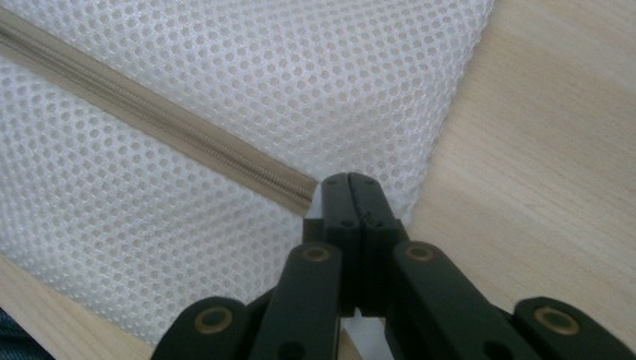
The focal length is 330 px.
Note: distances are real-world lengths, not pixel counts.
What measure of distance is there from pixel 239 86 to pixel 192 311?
7.2 cm

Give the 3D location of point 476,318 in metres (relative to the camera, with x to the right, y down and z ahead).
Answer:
(0.026, 0.022, 0.052)

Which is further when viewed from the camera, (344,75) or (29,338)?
(29,338)

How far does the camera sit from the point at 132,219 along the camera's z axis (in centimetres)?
10.8

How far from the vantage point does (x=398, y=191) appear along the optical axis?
0.100m

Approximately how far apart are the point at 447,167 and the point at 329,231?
0.065 metres

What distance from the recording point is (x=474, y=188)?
12.1cm

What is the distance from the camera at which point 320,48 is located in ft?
0.351

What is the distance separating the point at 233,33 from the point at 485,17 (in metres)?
0.094

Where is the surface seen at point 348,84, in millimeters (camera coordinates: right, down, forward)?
(10, -30, 103)

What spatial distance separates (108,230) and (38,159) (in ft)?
0.124

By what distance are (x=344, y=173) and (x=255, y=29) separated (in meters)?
0.062

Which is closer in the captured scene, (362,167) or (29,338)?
(362,167)

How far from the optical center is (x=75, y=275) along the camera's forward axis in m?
0.111

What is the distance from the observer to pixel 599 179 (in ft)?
0.382

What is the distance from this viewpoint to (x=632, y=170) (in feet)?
0.378

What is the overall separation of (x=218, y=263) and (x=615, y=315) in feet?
0.449

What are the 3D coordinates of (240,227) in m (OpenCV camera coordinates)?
(-0.024, 0.015, 0.103)

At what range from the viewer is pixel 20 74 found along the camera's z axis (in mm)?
123

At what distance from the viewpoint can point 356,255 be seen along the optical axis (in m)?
0.077
